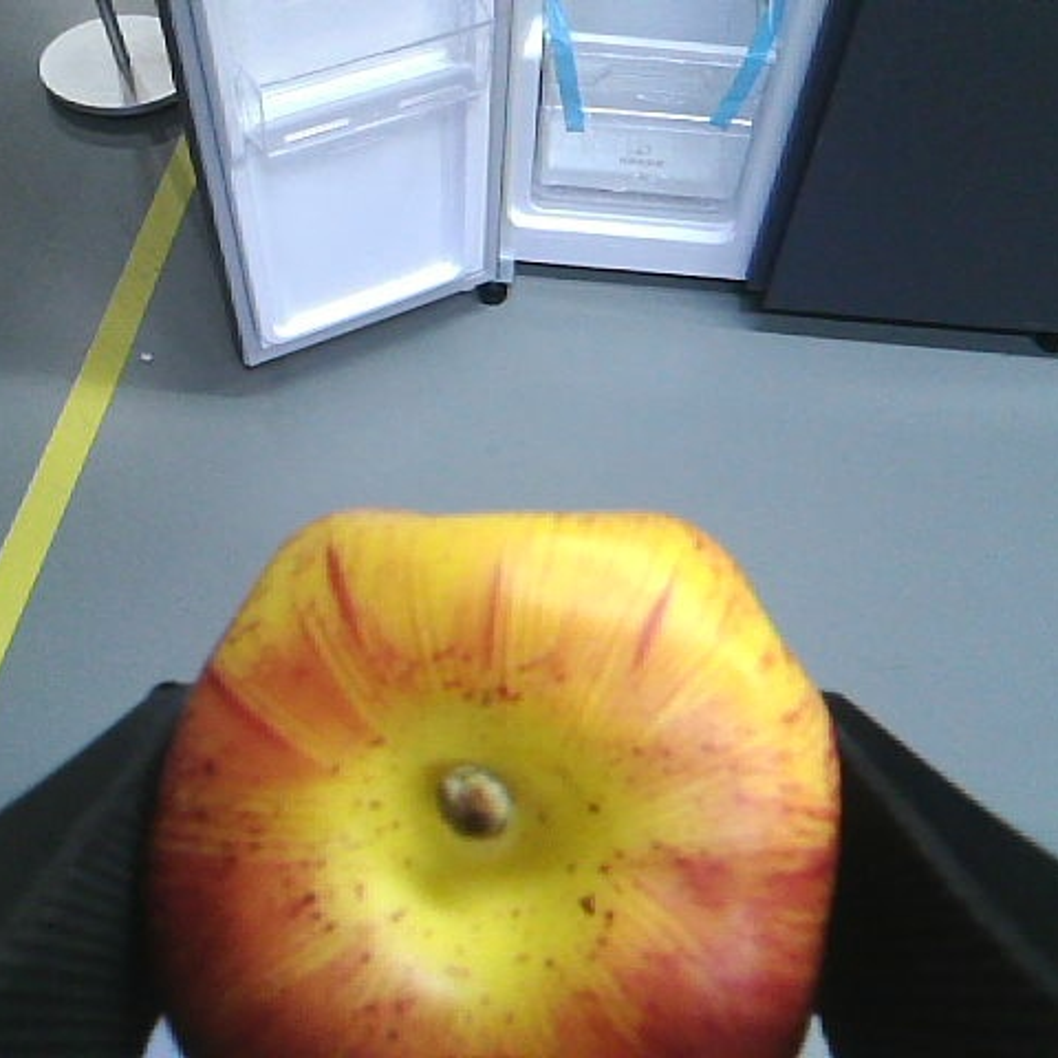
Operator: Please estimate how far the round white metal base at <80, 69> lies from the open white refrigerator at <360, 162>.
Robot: 0.849 metres
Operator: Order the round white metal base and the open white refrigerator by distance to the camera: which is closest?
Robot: the open white refrigerator
